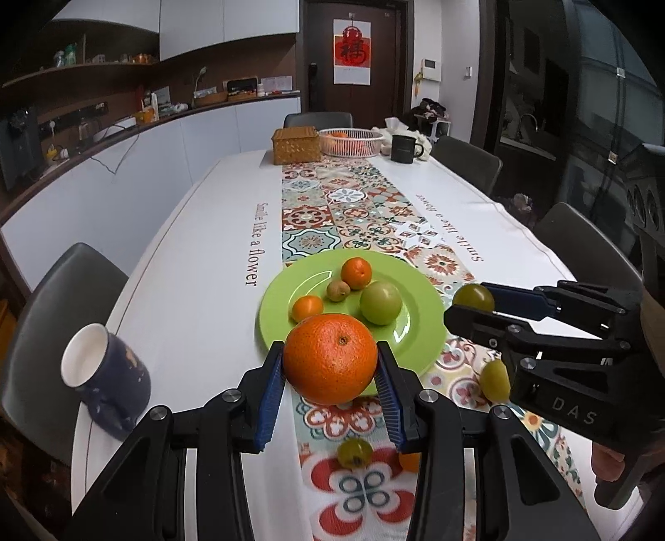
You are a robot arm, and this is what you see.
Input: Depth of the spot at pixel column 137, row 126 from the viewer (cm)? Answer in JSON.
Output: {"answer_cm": 85.8}
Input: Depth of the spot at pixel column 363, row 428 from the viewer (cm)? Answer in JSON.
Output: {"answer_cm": 20.6}
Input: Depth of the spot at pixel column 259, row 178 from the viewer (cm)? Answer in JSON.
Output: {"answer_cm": 67.9}
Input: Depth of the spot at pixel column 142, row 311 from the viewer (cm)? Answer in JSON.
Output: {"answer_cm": 30.6}
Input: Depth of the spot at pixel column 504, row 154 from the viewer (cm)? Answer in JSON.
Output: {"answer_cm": 151.1}
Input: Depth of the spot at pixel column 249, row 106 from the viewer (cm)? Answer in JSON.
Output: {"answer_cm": 140.4}
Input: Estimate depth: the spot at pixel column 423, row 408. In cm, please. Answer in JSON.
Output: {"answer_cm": 7.1}
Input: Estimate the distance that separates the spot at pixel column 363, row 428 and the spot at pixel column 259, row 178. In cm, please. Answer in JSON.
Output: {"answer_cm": 68.3}
